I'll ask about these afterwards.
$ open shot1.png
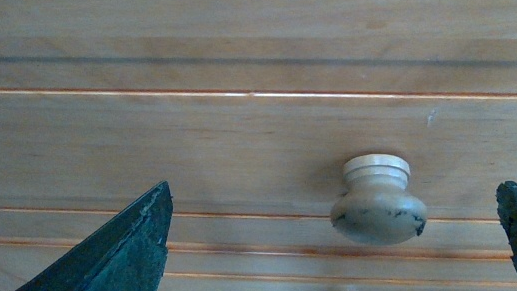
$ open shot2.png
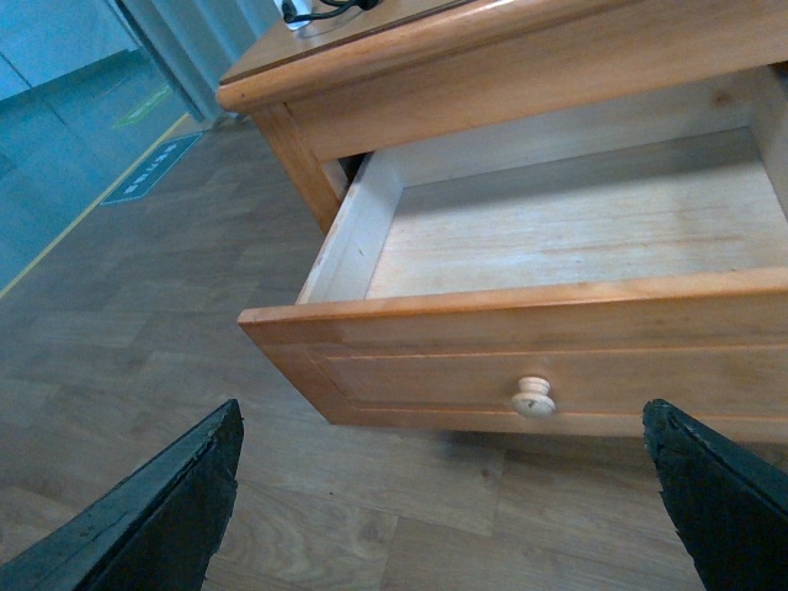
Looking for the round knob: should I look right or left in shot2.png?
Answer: right
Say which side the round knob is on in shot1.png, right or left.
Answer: right
